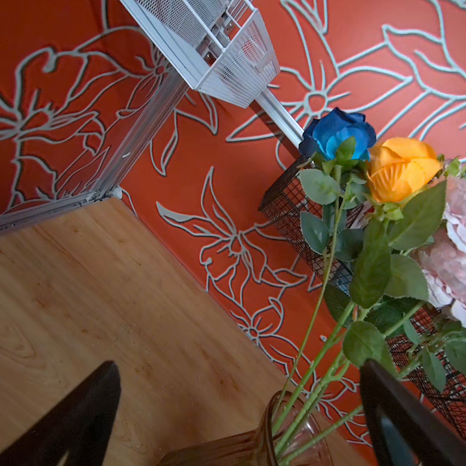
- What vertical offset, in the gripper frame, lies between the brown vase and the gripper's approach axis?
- Go 219 mm down.
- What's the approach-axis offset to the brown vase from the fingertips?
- Estimated 78 mm.
